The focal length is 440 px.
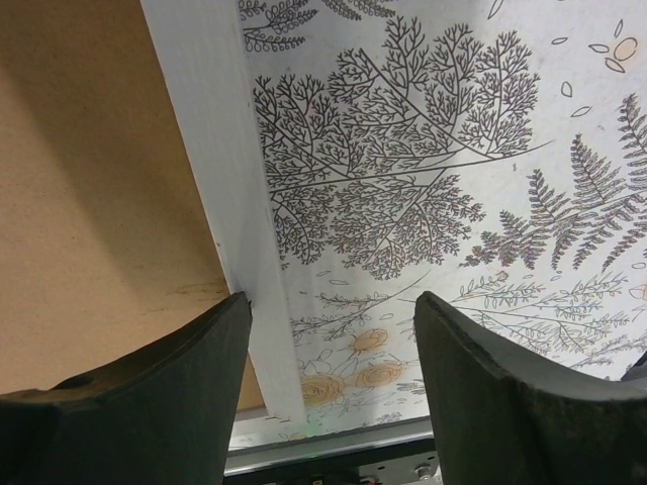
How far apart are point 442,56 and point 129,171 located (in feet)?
0.317

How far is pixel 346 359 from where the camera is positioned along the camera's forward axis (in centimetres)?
23.6

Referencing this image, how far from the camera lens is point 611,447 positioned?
4.8 cm

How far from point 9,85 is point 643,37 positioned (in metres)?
0.179

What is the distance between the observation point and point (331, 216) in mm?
164

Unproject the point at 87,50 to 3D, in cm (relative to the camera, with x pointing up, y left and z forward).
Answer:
(4.5, 5.6, 10.4)

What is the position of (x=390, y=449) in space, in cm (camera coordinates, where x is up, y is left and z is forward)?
(-15.8, -5.1, 33.0)

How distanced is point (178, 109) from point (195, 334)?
0.176ft

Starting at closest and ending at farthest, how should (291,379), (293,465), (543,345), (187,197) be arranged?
(187,197) < (291,379) < (543,345) < (293,465)

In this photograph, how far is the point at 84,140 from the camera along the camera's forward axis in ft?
0.387

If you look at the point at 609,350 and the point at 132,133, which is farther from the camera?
the point at 609,350

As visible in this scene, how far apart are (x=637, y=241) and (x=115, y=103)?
0.227 meters

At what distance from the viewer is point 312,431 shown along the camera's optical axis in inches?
11.64

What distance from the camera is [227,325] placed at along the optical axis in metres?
0.120

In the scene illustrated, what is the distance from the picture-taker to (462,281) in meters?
0.205

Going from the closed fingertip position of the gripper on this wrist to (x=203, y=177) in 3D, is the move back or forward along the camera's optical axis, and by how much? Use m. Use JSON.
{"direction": "back", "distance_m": 0.031}

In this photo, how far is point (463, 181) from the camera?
0.532 ft

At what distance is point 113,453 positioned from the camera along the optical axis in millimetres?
60

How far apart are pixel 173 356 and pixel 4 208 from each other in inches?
3.12

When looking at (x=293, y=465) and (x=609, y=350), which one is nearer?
(x=609, y=350)

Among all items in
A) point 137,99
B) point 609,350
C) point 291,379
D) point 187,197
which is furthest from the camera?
point 609,350

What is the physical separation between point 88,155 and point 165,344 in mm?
60

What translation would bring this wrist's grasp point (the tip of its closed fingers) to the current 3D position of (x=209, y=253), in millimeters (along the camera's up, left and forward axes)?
(16, 42, 3)

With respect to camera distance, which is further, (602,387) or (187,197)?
(187,197)

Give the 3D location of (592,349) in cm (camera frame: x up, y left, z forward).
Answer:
(-6.9, -17.5, 27.7)

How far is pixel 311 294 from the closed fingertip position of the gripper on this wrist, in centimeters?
4.5

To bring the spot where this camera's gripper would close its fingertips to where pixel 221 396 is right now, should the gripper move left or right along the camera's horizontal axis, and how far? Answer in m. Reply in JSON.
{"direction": "left", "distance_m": 0.029}
